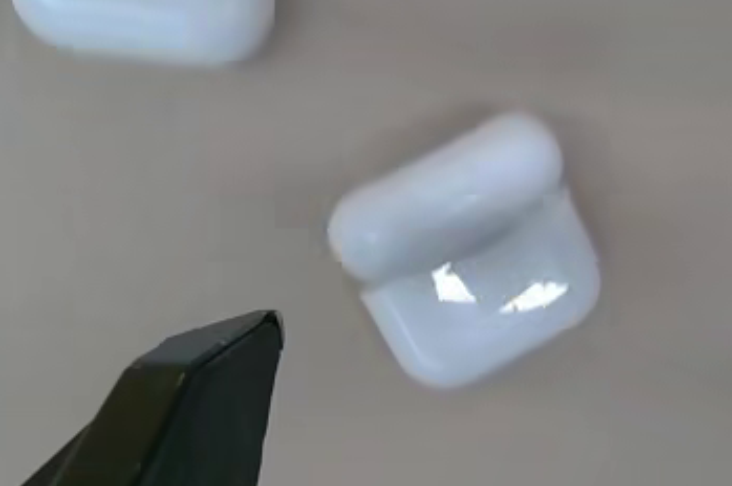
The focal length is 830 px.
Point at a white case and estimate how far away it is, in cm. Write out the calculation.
Location: (468, 246)
Opposite edges: (369, 309), (573, 205)
Apparent size = √((573 - 369)² + (309 - 205)²) = 229 px
Real size ≈ 4.8 cm
Depth = focal length · real size / apparent size = 830 · 4.8 / 229 = 17.4 cm
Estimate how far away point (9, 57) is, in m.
0.159
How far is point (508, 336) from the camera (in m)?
0.178
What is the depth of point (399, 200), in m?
0.164
